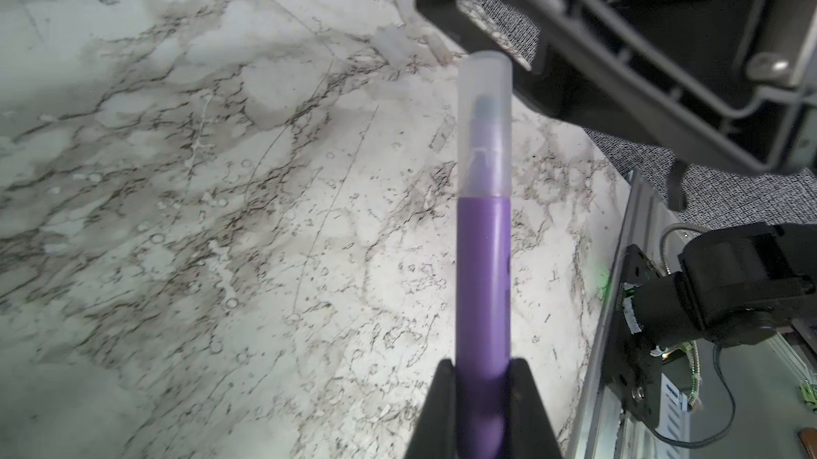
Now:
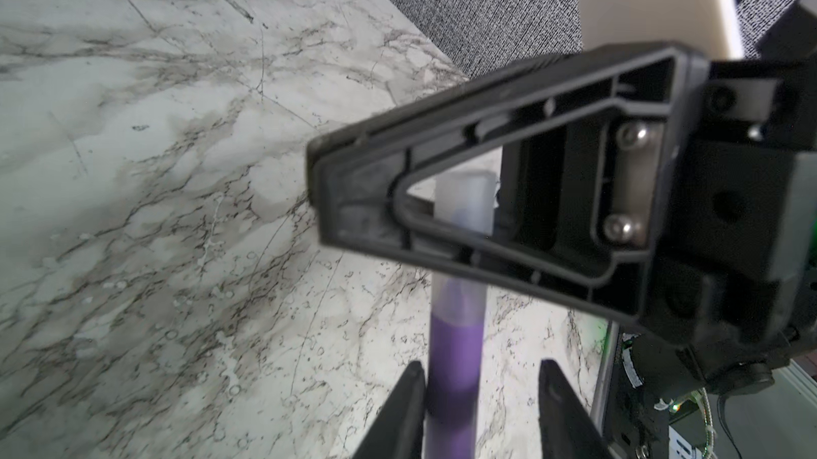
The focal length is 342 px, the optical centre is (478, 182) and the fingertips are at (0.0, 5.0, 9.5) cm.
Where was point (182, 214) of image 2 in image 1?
[165, 108]
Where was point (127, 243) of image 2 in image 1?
[99, 132]
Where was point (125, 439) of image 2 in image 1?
[108, 345]
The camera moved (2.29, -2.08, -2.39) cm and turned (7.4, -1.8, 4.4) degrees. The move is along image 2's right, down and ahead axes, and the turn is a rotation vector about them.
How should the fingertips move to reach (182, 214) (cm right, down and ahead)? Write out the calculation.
Match in image 1: (165, 108)
Lens distortion: small, but non-square pixels can throw off triangulation
Estimated depth ≈ 23.5 cm
Right of the camera ≈ -20.4 cm
Down from the camera ≈ 2.0 cm
From the fingertips = (right, down, depth) − fingertips = (-20.4, 2.0, 23.5) − (0.0, 5.0, 9.5) = (-20.4, -3.0, 14.0) cm
Between the fingers? no
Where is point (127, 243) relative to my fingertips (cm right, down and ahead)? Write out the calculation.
Match in image 1: (99, 132)
Lens distortion: small, but non-square pixels can throw off triangulation
Estimated depth ≈ 20.9 cm
Right of the camera ≈ -21.6 cm
Down from the camera ≈ 3.5 cm
From the fingertips = (right, down, depth) − fingertips = (-21.6, 3.5, 20.9) − (0.0, 5.0, 9.5) = (-21.6, -1.5, 11.4) cm
Between the fingers? no
